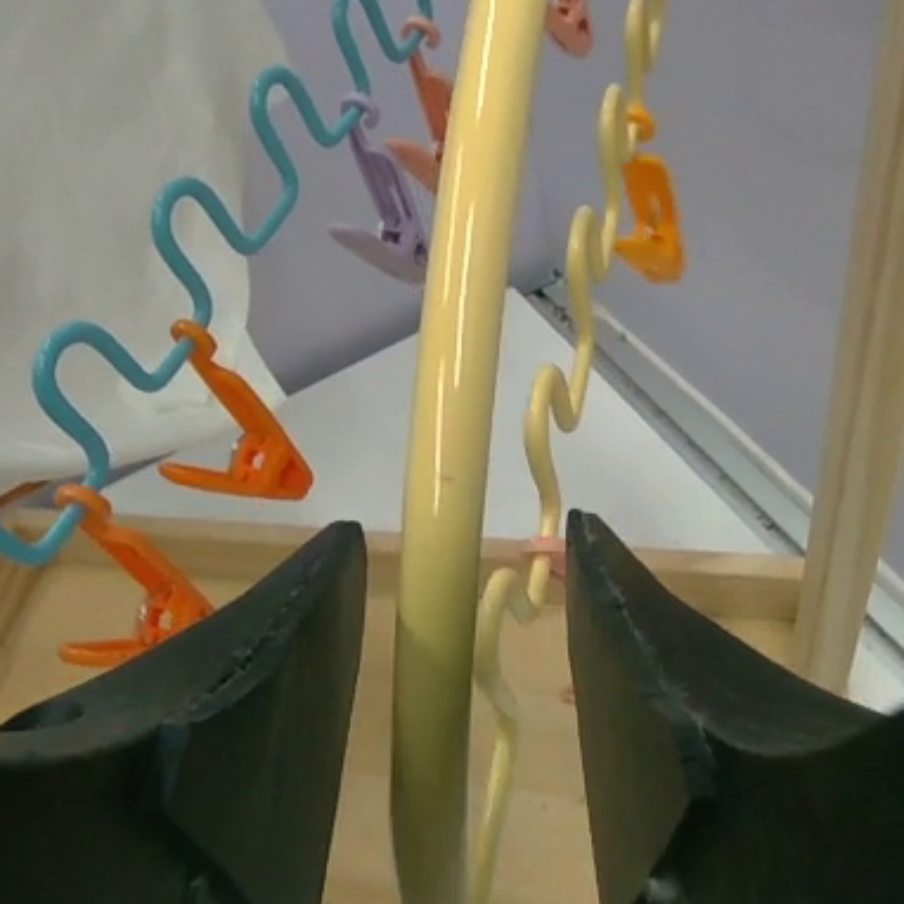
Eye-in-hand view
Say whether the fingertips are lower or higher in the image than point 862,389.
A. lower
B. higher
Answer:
A
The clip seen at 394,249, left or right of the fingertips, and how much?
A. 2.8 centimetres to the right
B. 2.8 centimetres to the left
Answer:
B
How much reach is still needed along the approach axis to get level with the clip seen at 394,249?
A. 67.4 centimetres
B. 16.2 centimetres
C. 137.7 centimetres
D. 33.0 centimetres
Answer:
B
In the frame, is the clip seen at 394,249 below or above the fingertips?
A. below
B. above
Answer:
B
